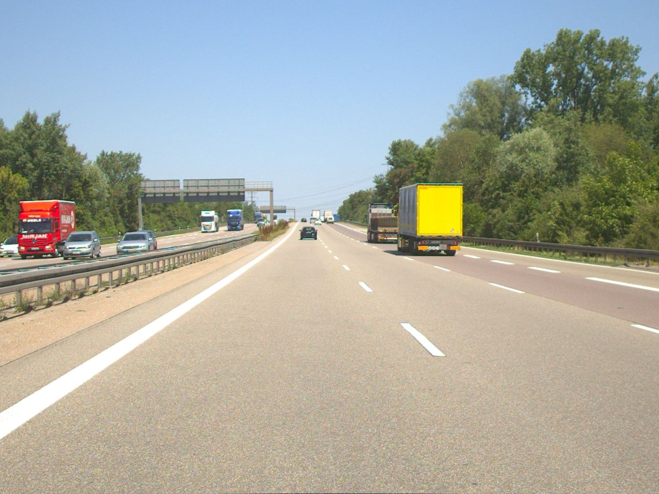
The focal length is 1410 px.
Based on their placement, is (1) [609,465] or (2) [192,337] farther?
(2) [192,337]

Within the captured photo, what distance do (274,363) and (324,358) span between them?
0.93 m

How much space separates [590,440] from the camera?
1036cm

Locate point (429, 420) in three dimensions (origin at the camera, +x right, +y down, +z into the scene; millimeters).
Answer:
(801, 1384, 11323)

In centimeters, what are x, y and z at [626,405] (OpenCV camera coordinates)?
(262, 139, 1247)

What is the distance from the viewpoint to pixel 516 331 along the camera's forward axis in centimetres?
2127

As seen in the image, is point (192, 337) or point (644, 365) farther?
point (192, 337)

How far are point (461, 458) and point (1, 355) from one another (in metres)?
8.73

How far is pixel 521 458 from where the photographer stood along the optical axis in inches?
376

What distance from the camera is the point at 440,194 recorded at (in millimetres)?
77921

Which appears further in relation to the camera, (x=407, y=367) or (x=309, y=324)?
(x=309, y=324)

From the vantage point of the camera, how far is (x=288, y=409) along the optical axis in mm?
11970

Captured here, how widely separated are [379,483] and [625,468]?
1.76 meters

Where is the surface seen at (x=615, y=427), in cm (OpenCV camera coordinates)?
(226, 142, 1115)

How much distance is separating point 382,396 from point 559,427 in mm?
2259

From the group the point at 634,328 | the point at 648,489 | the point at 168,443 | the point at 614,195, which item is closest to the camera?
the point at 648,489

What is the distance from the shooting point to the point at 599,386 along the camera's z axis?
1408 centimetres

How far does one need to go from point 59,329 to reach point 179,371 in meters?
6.62

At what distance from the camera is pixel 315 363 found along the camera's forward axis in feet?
52.4

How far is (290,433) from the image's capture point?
10514 millimetres

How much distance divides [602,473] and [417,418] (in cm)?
262

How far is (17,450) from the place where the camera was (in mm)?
9715

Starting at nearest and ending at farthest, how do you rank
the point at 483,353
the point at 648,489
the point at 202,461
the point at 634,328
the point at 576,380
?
the point at 648,489 < the point at 202,461 < the point at 576,380 < the point at 483,353 < the point at 634,328
